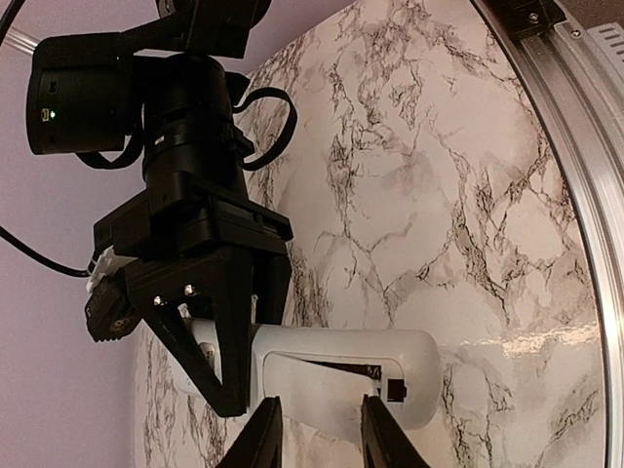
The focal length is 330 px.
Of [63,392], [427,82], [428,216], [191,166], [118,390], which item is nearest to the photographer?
[191,166]

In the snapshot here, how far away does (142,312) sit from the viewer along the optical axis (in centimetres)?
14.2

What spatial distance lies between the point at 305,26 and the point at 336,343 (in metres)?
0.609

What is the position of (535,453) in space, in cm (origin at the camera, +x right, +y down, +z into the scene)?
(14.5, 14.1, 15.4)

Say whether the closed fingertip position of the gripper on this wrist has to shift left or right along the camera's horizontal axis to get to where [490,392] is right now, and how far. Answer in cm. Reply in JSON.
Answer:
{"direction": "right", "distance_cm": 11.9}

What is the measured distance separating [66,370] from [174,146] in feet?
1.971

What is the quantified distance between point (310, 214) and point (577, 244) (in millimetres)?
265

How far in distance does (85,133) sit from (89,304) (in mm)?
105

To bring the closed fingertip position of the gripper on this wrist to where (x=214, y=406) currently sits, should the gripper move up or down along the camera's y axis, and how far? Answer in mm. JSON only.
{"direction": "down", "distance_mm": 26}

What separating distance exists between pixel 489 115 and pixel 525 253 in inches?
5.11

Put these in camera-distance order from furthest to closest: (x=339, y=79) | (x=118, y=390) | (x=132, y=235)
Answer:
(x=118, y=390)
(x=339, y=79)
(x=132, y=235)

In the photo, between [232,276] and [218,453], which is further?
[218,453]

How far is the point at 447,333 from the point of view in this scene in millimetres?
227

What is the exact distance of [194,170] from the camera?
0.492ft

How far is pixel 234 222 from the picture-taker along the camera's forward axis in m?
0.139

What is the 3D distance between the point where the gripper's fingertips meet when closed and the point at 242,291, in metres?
0.062

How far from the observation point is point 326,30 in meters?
0.482

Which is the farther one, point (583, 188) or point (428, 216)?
point (428, 216)

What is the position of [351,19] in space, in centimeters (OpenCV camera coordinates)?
(5.4, -35.4, 44.5)

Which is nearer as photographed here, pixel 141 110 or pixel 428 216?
pixel 141 110

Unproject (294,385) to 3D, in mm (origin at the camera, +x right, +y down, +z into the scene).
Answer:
(-10, 63, 133)

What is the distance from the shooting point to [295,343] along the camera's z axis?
0.450ft

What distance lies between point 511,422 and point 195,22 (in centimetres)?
30.4

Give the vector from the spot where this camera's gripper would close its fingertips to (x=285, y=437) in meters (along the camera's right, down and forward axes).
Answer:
(-0.034, 0.143, 0.196)

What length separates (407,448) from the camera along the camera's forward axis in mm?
63

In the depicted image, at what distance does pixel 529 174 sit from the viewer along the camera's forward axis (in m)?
0.217

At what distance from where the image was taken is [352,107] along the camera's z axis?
37.3 cm
